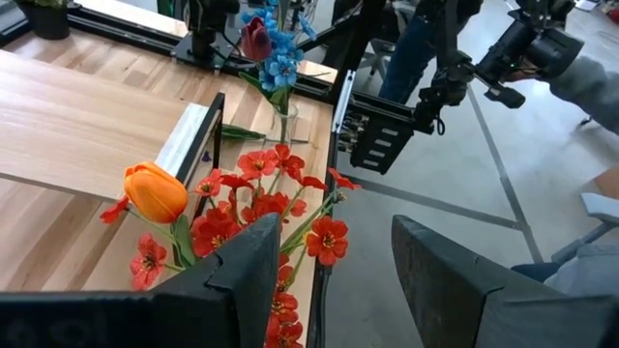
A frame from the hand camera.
In this image, is the orange tulip near x=156, y=192 narrower than 6.1 centimetres? Reply YES or NO.
YES
Please, the length of the orange tulip near x=156, y=192?
Probably 4.3 centimetres.
The orange tulip near x=156, y=192 is how far from the camera?
Maybe 20.0 centimetres.
